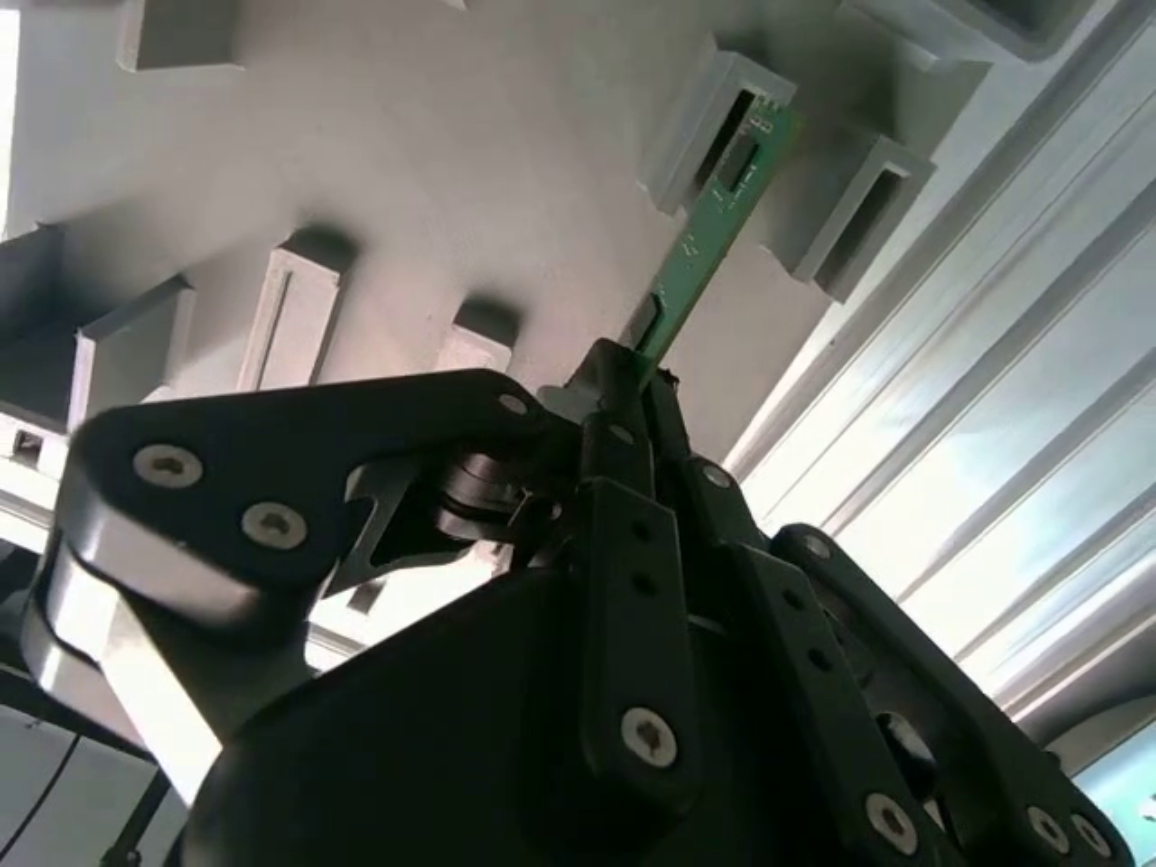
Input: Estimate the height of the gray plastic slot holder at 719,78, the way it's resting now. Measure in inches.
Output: 0.8 inches.
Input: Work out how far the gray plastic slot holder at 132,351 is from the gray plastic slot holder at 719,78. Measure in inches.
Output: 6.2 inches.
